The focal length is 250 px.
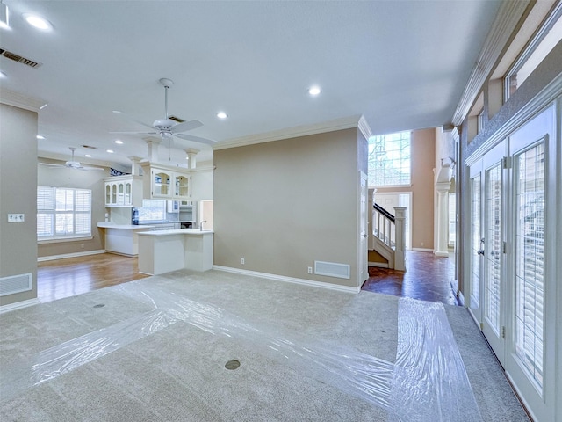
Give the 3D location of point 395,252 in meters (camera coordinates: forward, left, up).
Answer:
(5.69, -2.66, -0.97)

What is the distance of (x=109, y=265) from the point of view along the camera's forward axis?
5.99 metres

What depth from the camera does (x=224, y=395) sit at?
1770 millimetres

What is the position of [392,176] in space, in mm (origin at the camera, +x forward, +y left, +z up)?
(9086, -4116, 1285)

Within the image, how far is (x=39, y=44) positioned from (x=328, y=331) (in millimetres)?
4027

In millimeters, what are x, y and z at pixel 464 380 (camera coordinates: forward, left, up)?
(1931, -1442, -1331)

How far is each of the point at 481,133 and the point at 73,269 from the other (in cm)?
785

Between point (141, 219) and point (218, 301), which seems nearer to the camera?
point (218, 301)

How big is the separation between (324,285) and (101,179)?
7746 mm

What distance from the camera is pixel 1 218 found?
3215 millimetres

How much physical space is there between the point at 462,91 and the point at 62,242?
9646mm

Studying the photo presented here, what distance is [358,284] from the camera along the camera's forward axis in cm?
408

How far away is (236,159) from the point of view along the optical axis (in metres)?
5.28

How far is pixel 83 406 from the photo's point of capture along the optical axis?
1.66 metres

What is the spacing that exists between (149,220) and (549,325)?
29.5 feet

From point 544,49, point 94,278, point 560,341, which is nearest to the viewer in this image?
point 560,341

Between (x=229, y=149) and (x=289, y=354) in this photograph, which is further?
(x=229, y=149)

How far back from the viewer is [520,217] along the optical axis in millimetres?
1843

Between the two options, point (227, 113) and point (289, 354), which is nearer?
point (289, 354)

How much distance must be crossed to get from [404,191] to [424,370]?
25.3 feet

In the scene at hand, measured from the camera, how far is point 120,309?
10.8 feet

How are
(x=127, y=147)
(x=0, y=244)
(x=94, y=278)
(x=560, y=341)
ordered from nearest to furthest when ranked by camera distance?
(x=560, y=341) → (x=0, y=244) → (x=94, y=278) → (x=127, y=147)

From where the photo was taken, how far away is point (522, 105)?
1.74m
